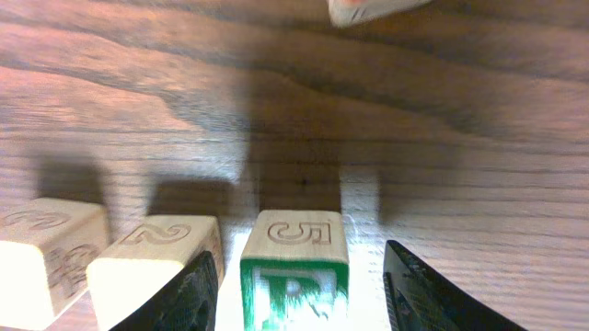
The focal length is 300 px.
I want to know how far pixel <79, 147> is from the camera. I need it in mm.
Looks like 110 mm.
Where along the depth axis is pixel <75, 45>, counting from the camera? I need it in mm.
Approximately 99 mm.
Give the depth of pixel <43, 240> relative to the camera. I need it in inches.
Looks like 3.6 in.
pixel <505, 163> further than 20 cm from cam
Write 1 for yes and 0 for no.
0
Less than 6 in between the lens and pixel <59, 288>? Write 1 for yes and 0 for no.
1
